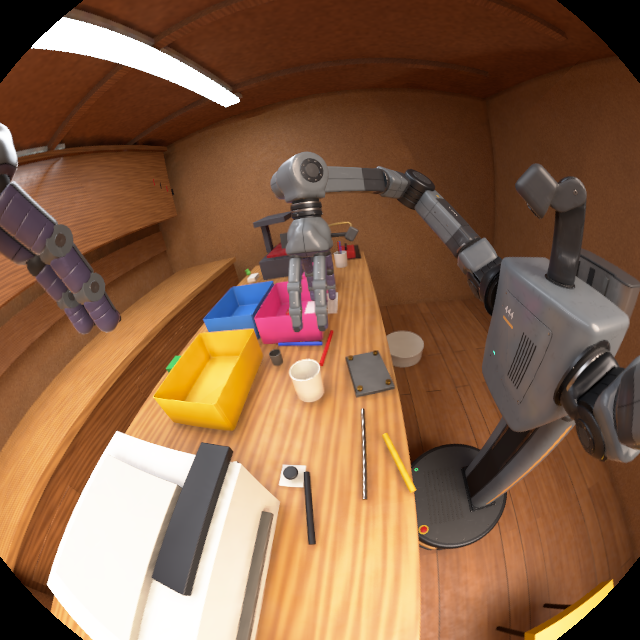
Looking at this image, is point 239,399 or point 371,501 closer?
point 371,501

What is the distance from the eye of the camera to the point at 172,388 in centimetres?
69.6

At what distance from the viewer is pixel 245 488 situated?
31.2 centimetres

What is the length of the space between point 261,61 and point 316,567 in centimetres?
240.6

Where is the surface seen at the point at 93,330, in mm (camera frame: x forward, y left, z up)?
(1610, 2229, -103)

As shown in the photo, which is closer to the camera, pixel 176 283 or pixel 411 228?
pixel 176 283

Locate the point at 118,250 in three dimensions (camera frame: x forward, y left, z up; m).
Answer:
(1.843, 2.147, 0.741)

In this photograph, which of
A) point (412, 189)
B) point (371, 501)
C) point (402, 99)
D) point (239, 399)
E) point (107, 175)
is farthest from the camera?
point (402, 99)

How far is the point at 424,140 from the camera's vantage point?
73.13 inches

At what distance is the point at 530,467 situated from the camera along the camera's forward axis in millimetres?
455

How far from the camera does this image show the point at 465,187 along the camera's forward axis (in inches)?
80.89

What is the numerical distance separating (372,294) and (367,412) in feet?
2.399

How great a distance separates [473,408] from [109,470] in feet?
6.542

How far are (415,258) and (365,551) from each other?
2.758m

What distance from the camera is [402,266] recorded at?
2656 mm

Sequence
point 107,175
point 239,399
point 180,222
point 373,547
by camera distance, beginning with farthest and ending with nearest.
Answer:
1. point 180,222
2. point 107,175
3. point 239,399
4. point 373,547

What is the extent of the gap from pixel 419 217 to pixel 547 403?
2529 millimetres

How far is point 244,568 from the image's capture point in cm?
22.6

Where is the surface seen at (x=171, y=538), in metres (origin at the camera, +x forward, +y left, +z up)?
(0.186, 0.206, -0.303)

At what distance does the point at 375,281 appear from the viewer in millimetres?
2791

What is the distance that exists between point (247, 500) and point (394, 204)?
267.6 centimetres

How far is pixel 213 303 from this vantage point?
2107 millimetres

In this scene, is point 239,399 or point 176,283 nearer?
point 239,399
